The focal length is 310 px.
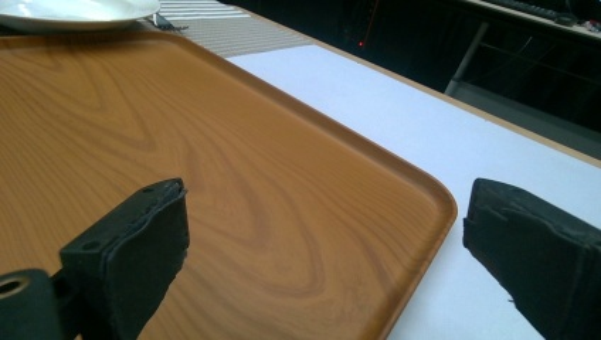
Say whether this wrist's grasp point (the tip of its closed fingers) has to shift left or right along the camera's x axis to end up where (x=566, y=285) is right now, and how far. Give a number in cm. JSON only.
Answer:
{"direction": "right", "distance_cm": 4.2}

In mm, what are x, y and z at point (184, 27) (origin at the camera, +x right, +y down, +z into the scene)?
(-164, -203, 439)

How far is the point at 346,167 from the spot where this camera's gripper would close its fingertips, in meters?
0.133

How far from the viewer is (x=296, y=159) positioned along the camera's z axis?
0.236 metres

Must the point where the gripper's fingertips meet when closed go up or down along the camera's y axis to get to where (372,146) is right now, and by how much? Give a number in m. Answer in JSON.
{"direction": "up", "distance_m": 0.026}

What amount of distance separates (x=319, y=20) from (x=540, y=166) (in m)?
1.561

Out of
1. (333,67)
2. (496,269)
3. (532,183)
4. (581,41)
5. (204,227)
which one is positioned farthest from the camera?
(581,41)

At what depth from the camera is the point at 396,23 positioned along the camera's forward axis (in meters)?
1.728

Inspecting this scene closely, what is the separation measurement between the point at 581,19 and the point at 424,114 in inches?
50.40

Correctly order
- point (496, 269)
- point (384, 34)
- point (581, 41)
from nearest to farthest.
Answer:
1. point (496, 269)
2. point (581, 41)
3. point (384, 34)

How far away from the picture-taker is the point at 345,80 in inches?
16.24

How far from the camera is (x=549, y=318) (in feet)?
0.205

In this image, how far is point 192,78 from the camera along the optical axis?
1.005 ft

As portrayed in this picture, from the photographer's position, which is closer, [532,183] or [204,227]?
[204,227]

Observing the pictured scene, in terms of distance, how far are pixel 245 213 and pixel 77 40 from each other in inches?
11.02

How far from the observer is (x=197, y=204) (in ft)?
0.585

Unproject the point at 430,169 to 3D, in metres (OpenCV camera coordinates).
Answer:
(0.117, 0.000, 0.276)

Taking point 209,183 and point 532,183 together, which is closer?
point 209,183

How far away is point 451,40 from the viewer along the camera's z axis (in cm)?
156.4

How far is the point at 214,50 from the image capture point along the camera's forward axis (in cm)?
39.6

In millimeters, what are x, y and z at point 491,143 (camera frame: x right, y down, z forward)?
(219, -30, 351)

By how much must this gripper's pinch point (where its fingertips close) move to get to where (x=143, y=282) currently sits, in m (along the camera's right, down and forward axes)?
(-0.043, 0.018, -0.045)

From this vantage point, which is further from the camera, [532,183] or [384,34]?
[384,34]

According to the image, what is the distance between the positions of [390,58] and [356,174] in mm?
1767

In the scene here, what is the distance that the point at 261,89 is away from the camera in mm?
312

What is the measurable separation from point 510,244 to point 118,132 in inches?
9.11

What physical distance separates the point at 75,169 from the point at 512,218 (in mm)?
212
